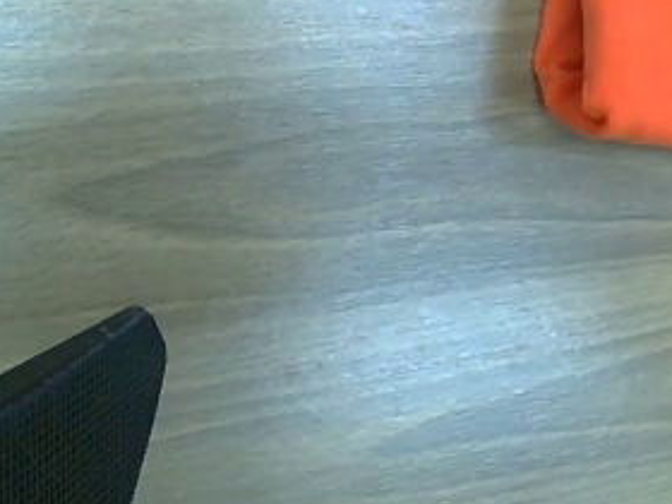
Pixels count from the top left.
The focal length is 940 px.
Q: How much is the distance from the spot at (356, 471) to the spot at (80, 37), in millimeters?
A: about 119mm
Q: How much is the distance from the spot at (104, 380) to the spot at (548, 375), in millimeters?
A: about 144mm
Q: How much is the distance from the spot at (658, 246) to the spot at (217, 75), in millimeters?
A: about 127mm
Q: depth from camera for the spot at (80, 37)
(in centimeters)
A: about 20.2cm
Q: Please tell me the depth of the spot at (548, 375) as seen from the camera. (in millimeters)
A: about 246mm
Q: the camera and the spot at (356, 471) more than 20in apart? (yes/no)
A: no
